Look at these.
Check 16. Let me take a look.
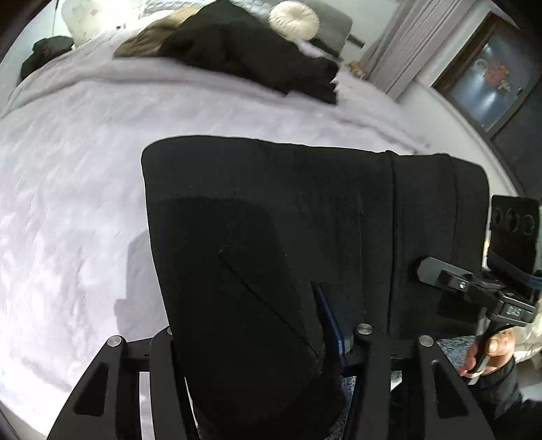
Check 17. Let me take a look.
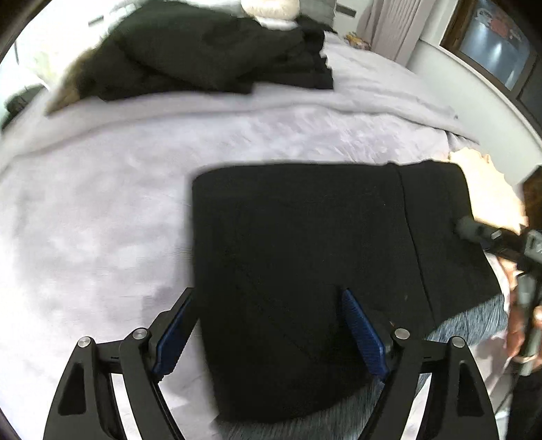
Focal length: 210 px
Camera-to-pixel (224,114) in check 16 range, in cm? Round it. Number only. 32
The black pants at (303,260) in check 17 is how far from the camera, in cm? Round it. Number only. 15
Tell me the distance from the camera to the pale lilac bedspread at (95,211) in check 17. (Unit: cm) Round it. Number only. 17
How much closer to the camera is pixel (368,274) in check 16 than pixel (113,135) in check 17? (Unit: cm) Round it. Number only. 6
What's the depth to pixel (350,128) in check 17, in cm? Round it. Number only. 30
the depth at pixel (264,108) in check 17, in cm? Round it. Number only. 29
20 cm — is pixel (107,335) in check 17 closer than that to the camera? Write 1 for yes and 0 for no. 1
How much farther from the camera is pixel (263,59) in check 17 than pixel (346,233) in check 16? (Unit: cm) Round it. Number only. 10
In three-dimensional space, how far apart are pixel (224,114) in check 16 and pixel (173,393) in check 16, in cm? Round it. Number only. 36
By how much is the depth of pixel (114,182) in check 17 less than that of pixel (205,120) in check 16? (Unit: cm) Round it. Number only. 10
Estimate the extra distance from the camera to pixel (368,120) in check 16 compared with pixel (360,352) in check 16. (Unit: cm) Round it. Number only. 52
